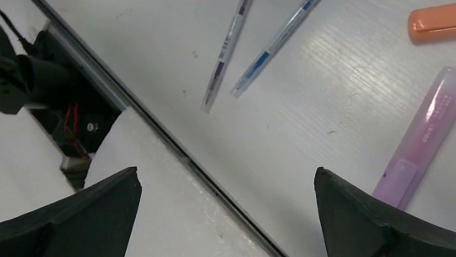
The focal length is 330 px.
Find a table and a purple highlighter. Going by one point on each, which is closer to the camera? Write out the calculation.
Table: pixel (356, 95), depth ~ 26.8 cm
Purple highlighter: pixel (423, 140), depth ~ 23.4 cm
Comparison: 23.4 < 26.8
Answer: purple highlighter
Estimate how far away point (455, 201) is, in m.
0.233
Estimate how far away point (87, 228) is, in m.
0.099
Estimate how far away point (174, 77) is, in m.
0.357
